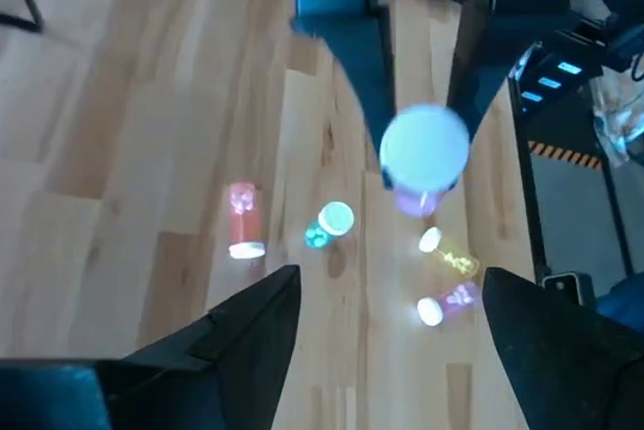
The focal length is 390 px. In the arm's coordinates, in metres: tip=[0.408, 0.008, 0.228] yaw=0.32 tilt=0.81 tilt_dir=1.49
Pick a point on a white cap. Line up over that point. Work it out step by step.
White cap: at (425, 142)
Where the gripper would land: (266, 343)
Offset right in the image ≈ 0.005 m
Offset up in the image ≈ 0.043 m
Image right, in the arm's axes = (cos(yaw), sin(yaw)) = (cos(0.32), sin(0.32)) = (0.949, 0.315)
Image up, in the arm's axes = (-sin(yaw), cos(yaw)) = (-0.315, 0.949)
Move = offset right × image right + offset up × image up = 0.005 × (0.949, 0.315) + 0.043 × (-0.315, 0.949) = (-0.009, 0.042) m
New position = tip + move = (0.408, 0.008) + (-0.009, 0.042) = (0.399, 0.050) m
Distance to move = √((-0.009)² + 0.042²) = 0.043 m
Lined up to begin with (within 0.02 m)? 0.043 ≥ 0.02, so no
